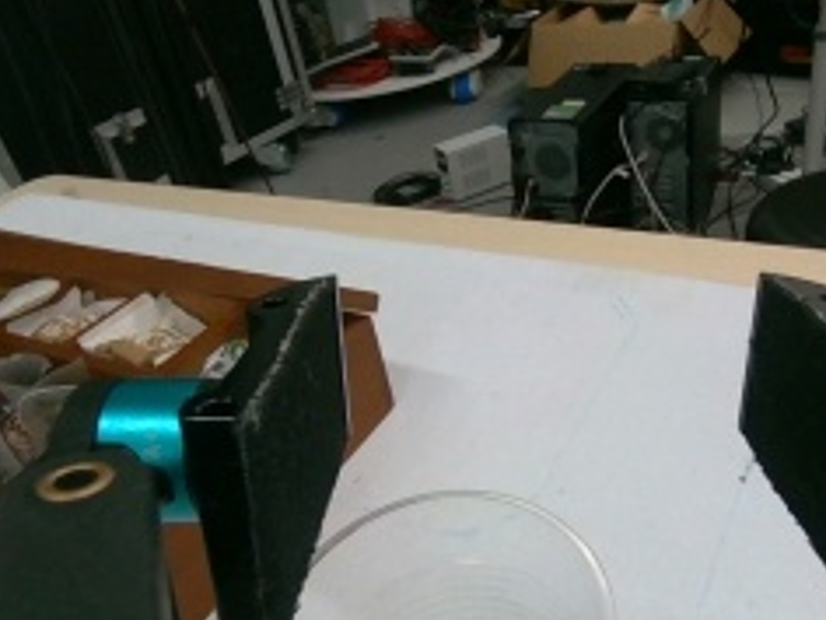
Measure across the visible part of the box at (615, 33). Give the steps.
Real span ≈ 64.0 cm
Edges: (535, 45), (736, 17)
Span in pixels = √((736 − 535)² + (45 − 17)²) = 203 px
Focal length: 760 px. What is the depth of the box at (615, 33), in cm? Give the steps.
Distance = focal length × real span / span in pixels = 760 × 64.0 / 203 = 239.6 cm
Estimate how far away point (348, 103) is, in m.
2.960
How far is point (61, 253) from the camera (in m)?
0.399
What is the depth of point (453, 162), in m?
2.050
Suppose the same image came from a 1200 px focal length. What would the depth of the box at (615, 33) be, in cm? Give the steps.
Distance = focal length × real span / span in pixels = 1200 × 64.0 / 203 = 378.3 cm
